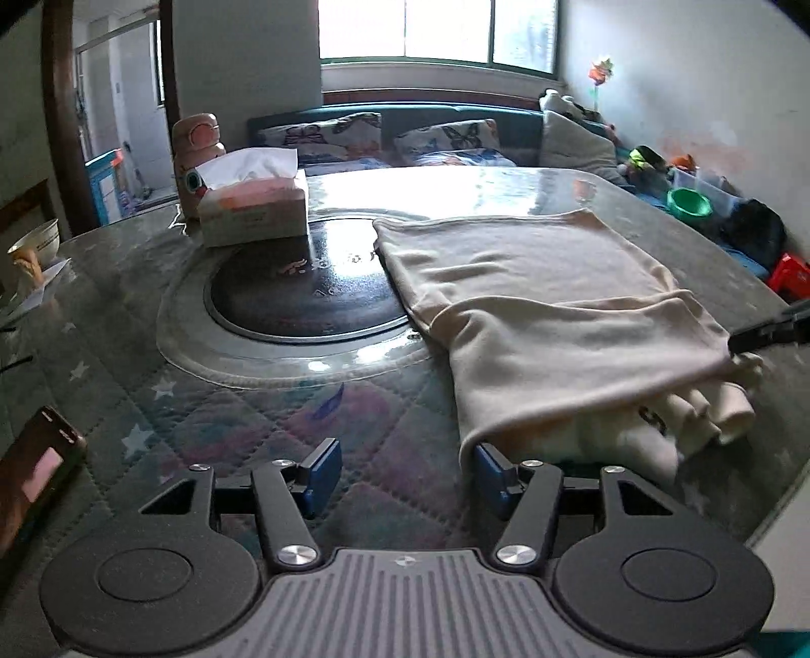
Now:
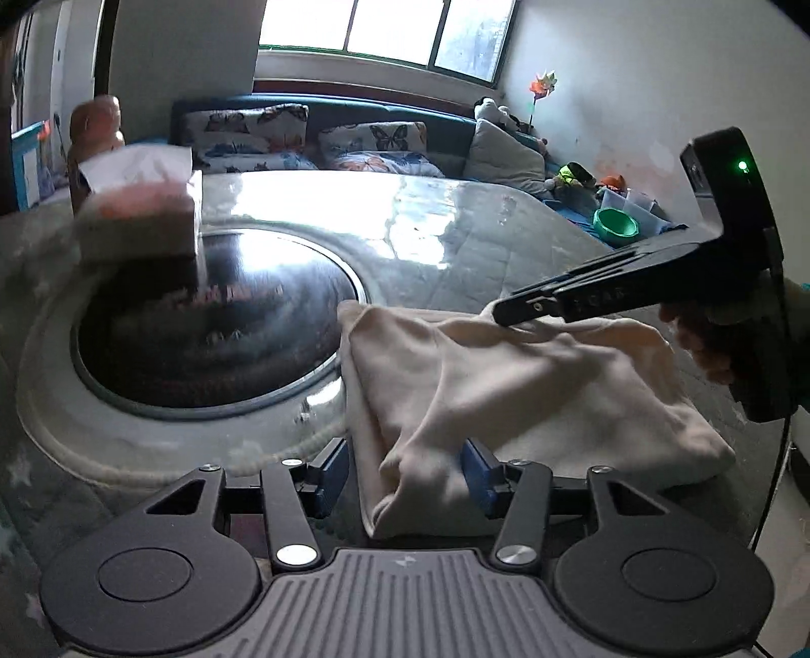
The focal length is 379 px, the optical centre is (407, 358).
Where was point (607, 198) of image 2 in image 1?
[678, 178]
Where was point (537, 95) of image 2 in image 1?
[597, 81]
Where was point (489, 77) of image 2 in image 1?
[548, 68]
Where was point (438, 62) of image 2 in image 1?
[497, 58]
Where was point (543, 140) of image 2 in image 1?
[611, 126]
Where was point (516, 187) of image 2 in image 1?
[591, 172]
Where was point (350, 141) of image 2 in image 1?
[425, 143]
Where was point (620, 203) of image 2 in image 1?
[691, 182]
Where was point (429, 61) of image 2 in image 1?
[488, 59]
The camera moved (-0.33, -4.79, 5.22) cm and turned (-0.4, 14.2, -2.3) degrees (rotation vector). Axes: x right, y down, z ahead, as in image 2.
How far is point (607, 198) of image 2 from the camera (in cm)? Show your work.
Same point in image 1: (678, 178)
Lens distortion: too large to triangulate
Estimated depth ≈ 179.2 cm
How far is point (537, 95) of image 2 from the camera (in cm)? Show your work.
Same point in image 1: (597, 81)
Lens distortion: too large to triangulate
Estimated depth ≈ 201.8 cm
